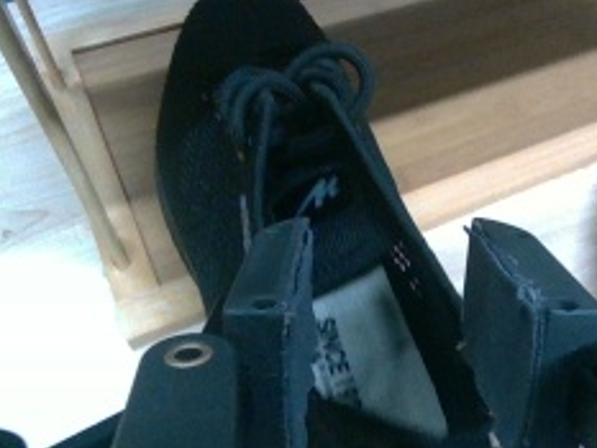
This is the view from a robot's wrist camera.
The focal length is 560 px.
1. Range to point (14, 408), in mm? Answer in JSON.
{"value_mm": 233}
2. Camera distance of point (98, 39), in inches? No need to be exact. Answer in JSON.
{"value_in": 14}
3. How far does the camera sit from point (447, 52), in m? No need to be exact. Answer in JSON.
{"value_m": 0.37}
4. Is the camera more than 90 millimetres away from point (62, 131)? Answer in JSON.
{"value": true}
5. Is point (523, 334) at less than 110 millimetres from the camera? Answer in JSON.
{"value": true}
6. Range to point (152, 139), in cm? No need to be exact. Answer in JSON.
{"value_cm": 32}
